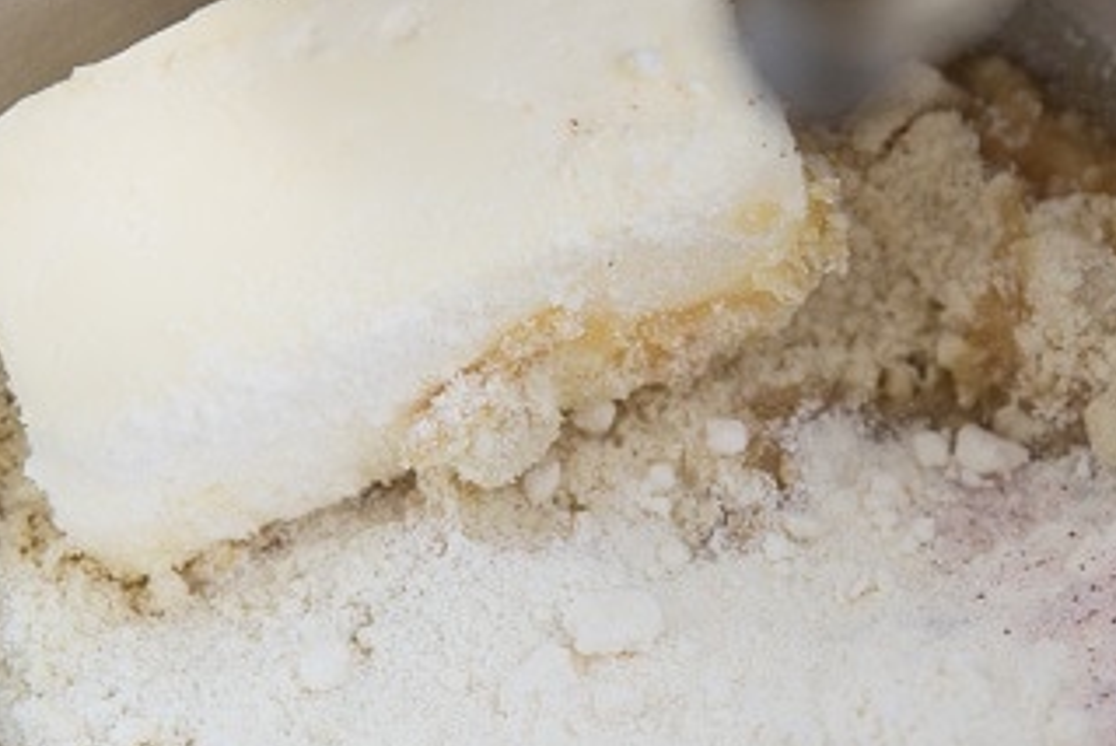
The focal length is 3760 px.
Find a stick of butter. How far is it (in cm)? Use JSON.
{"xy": [379, 218], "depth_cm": 38.9}
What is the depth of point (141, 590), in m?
0.40
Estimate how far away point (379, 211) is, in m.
0.39
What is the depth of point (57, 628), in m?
0.40
